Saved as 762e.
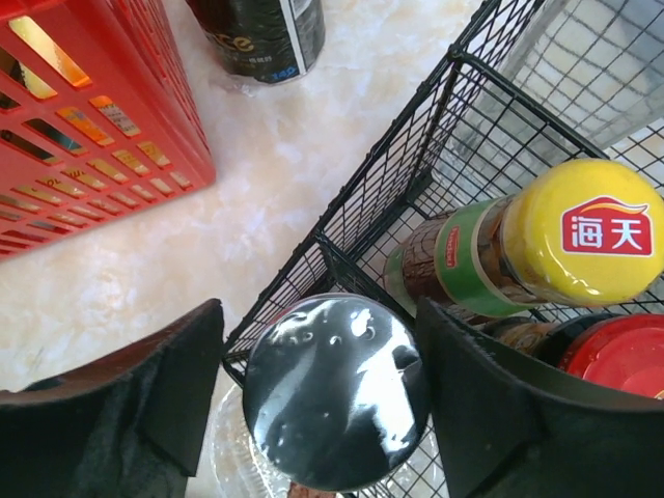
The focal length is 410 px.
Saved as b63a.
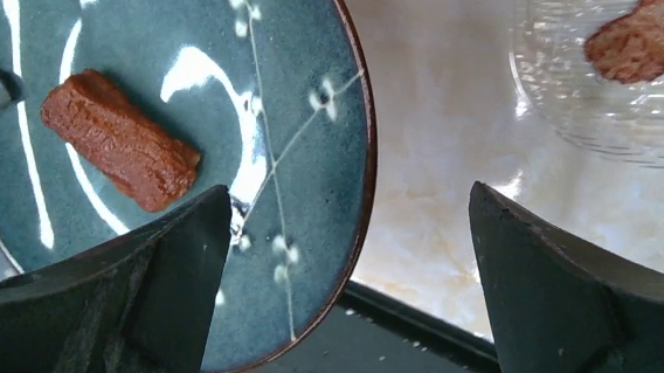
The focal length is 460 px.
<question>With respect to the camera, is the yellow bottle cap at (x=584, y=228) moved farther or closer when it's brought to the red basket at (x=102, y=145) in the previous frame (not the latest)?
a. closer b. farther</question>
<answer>b. farther</answer>
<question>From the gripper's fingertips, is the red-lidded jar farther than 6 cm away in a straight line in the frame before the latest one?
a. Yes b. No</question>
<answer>a. Yes</answer>
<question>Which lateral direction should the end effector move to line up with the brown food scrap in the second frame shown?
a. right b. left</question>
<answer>b. left</answer>
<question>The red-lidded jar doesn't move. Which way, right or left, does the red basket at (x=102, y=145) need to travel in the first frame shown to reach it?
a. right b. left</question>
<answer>a. right</answer>
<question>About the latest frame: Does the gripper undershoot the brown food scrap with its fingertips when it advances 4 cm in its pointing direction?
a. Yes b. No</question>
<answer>b. No</answer>
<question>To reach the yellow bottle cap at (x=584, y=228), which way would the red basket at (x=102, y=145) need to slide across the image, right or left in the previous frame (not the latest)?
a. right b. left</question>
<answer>a. right</answer>
